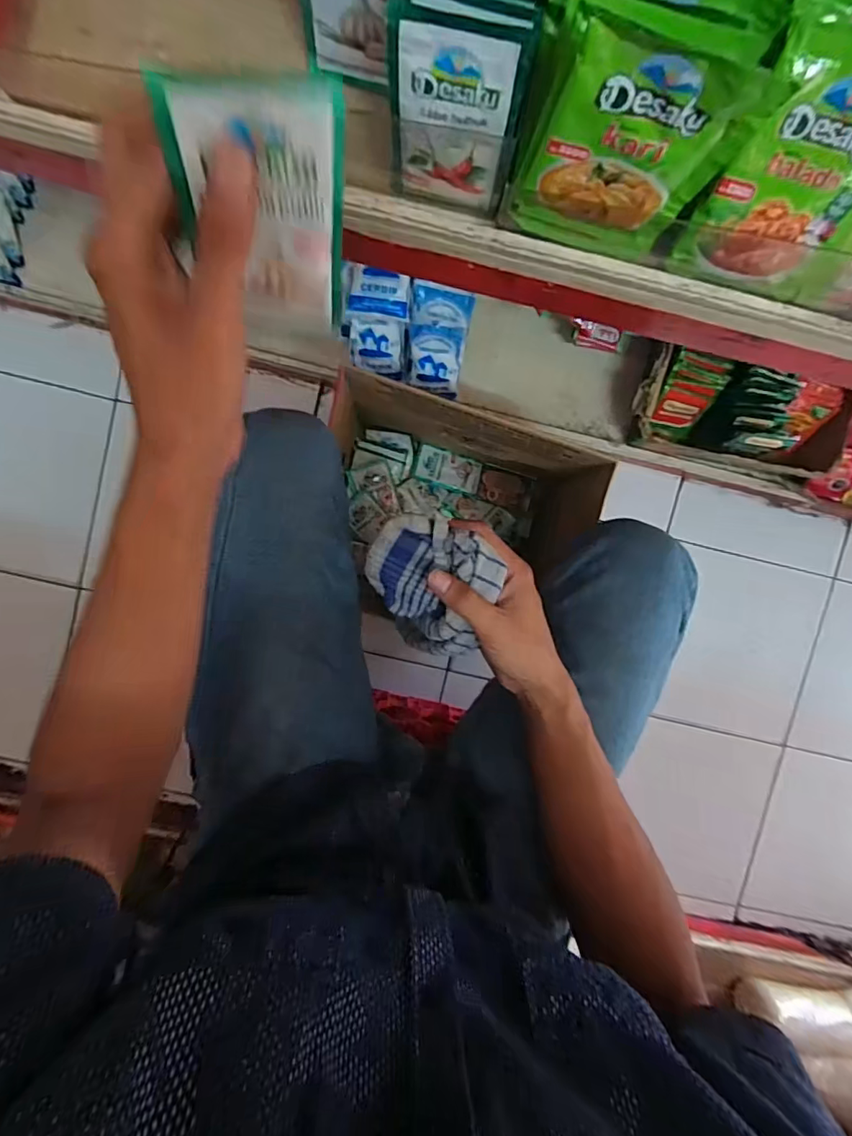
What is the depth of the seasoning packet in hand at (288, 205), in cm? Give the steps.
Edges: (262, 74), (262, 321)
Physical span ≈ 10.4 cm
Span in pixels = 321 - 74 = 247 px
Focal length ≈ 510 px
Depth = focal length * physical span / span in pixels = 510 * 10.4 / 247 = 21.5 cm
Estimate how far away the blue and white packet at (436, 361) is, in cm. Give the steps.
Edges: (440, 325), (440, 396)
Physical span ≈ 9.7 cm
Span in pixels = 396 - 325 = 71 px
Depth = focal length * physical span / span in pixels = 510 * 9.7 / 71 = 69.7 cm
